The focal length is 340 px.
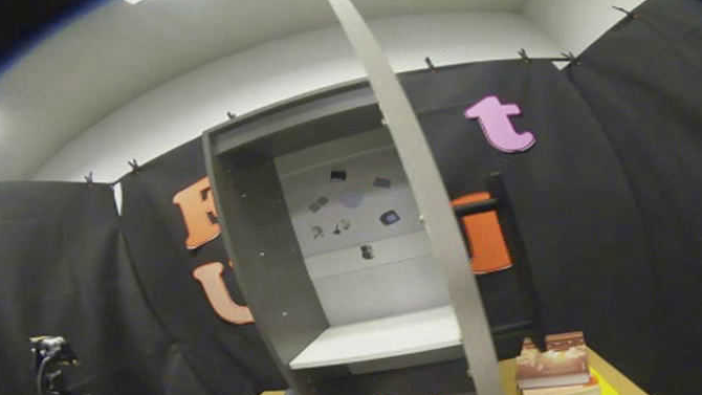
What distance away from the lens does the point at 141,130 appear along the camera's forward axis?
136.3 cm

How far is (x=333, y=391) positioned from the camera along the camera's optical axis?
75.4cm

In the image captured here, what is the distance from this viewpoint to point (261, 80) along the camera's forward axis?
140.9 cm

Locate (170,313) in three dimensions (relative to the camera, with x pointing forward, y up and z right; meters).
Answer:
(1.082, -0.452, -0.722)

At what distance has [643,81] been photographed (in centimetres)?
69.1

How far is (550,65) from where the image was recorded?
0.953 metres

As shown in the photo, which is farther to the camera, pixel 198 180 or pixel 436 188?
pixel 198 180

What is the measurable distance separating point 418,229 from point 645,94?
904mm

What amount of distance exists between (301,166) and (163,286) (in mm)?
767

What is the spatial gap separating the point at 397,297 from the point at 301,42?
4.545 feet

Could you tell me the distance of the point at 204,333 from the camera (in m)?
1.076

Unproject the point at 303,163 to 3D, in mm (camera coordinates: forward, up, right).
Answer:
(944, 112, -136)

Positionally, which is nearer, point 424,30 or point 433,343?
point 433,343

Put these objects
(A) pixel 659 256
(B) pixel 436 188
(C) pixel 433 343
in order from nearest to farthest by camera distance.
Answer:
(B) pixel 436 188 < (C) pixel 433 343 < (A) pixel 659 256

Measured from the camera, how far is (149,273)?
1.121m

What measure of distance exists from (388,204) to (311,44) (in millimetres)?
1093

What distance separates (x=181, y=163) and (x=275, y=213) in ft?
2.212

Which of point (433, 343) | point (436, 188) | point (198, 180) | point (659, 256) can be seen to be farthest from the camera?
point (198, 180)

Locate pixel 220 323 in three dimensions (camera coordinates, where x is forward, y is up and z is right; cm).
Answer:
(107.9, -49.0, -49.9)

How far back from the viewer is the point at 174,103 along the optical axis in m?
1.396

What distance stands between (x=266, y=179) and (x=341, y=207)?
22.0 cm

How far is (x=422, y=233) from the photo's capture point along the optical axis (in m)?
0.860

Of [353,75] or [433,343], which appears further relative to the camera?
[353,75]
